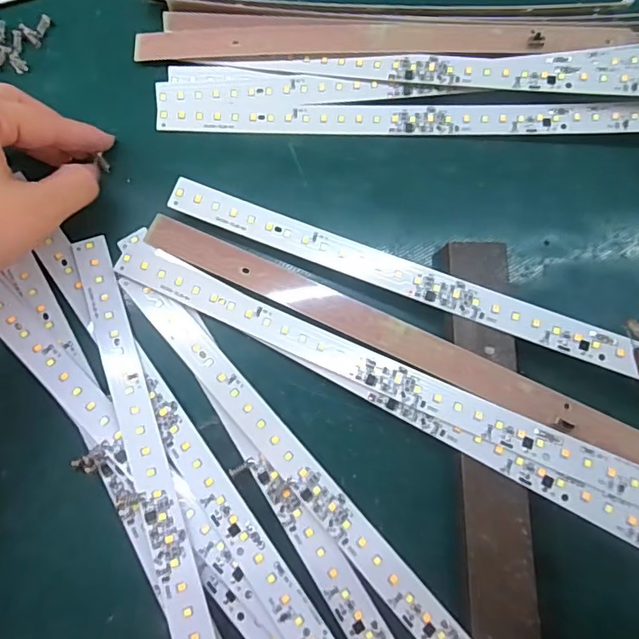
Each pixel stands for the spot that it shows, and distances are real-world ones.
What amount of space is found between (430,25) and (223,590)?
12.13 inches

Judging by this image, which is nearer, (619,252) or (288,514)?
(288,514)

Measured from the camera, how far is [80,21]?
0.907ft

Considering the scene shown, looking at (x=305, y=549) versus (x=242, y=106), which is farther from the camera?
(x=242, y=106)

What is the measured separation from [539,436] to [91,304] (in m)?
0.226

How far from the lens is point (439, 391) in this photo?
0.250m

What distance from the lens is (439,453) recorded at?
0.260 meters

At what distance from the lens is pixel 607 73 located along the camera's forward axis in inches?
10.57

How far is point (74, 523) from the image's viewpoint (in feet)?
0.801

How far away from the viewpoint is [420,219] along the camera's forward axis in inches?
10.92

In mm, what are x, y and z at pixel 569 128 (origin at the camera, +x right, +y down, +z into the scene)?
(138, -106, 280)

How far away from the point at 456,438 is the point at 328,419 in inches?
2.43

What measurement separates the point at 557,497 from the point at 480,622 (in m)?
0.064

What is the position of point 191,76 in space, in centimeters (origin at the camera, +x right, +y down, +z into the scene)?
(-7.2, -13.9, 27.5)

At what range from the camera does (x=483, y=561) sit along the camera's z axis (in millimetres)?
242

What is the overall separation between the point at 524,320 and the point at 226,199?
16.2cm

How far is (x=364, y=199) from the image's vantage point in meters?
0.277

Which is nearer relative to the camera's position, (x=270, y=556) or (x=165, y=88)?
(x=270, y=556)

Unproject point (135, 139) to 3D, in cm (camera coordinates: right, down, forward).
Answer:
(-10.2, -10.1, 27.0)

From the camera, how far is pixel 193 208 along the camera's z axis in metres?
0.257

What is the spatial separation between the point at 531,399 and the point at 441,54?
0.189m
